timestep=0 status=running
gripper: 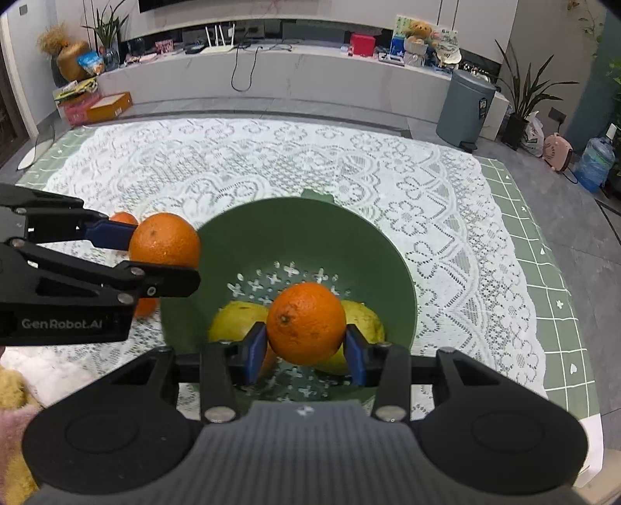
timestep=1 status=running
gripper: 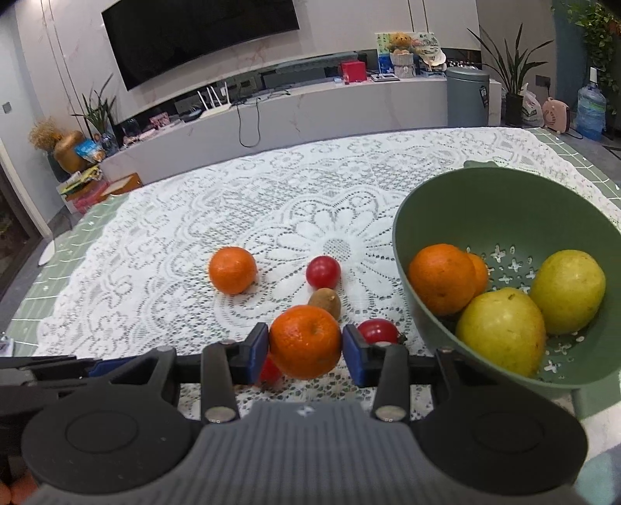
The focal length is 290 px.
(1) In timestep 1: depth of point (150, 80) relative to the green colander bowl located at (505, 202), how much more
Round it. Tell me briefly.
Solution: Just about 1.25 m.
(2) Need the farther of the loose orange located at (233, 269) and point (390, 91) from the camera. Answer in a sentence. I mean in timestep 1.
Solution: Point (390, 91) is further away.
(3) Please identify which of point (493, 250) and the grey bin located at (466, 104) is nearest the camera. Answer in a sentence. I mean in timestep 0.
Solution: Point (493, 250) is nearer.
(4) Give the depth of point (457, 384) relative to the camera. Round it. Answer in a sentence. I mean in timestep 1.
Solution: That's 0.07 m.
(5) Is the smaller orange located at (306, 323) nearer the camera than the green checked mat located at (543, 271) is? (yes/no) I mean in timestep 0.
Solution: Yes
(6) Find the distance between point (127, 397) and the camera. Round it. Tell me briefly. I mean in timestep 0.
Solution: Around 0.05 m.
